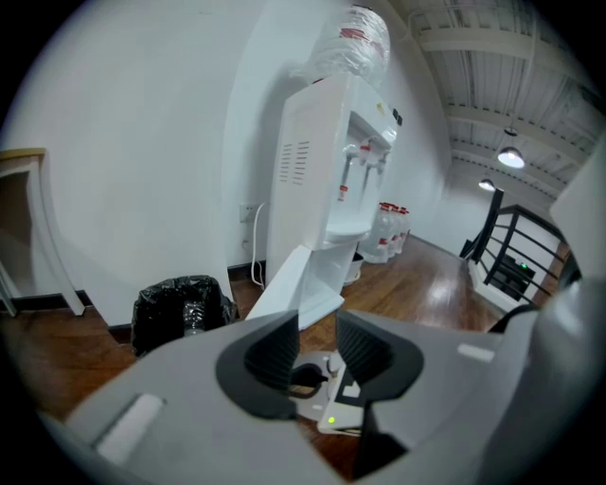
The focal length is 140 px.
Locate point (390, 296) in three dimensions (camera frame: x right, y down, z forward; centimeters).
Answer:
(52.2, 35.7, 78.6)

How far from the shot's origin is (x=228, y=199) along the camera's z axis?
54.9 cm

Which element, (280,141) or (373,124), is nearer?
(373,124)

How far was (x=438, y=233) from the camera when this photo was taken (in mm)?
2724

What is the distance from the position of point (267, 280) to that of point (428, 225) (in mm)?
3722

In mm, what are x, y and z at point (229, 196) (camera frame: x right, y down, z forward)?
(-328, -185, 547)

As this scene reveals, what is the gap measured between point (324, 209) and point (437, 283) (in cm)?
138.3

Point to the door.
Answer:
(298,284)

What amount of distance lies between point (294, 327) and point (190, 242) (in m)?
0.388

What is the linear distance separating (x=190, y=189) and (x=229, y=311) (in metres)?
0.300

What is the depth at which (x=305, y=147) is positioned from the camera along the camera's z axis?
325mm

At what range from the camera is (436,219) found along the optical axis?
2.729 meters

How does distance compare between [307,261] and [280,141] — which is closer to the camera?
[307,261]

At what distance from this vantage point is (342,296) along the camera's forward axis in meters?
0.741

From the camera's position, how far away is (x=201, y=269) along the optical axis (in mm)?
369

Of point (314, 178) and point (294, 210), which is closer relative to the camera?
point (314, 178)

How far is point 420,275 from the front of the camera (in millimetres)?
1077

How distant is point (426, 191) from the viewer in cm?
203.1
